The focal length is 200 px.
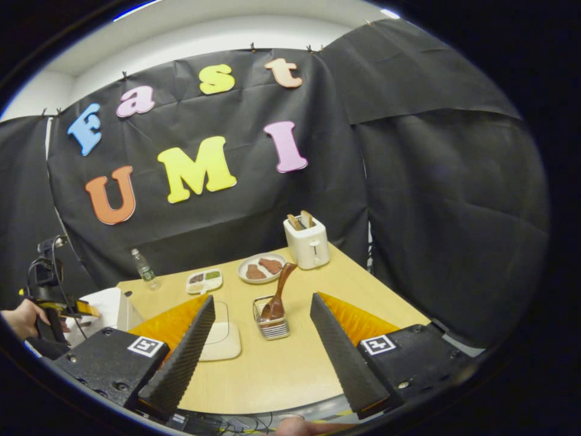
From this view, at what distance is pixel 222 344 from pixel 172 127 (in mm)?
1093

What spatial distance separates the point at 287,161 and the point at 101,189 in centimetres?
103.1

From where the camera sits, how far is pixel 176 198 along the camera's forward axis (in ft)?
2.752

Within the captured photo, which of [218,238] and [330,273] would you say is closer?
[330,273]

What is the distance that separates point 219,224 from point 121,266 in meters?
0.656

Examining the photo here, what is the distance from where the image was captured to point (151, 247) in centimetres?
80.6

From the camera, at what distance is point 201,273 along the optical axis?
0.766 meters

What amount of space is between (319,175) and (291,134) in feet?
0.999

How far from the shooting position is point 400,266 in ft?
3.264

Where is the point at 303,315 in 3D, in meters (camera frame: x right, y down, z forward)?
(0.047, 0.308, 0.485)

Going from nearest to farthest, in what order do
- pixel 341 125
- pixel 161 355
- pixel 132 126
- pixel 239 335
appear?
pixel 161 355 < pixel 239 335 < pixel 132 126 < pixel 341 125

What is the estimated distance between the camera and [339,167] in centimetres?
107.1

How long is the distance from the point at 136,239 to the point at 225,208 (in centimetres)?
52.7

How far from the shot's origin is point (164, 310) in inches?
20.44

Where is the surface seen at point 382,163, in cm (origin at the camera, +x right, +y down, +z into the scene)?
(51.7, -33.6, 94.3)

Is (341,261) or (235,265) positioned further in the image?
(235,265)

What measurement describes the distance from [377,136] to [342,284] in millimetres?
865

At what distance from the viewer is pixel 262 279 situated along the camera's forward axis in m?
0.663

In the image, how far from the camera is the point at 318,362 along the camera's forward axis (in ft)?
1.021

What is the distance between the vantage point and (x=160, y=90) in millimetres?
674

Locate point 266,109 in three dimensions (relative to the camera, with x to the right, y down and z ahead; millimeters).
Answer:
(-107, -686, 925)

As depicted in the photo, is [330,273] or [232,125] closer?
[330,273]

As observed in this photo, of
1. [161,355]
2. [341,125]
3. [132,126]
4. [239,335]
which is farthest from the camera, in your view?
[341,125]
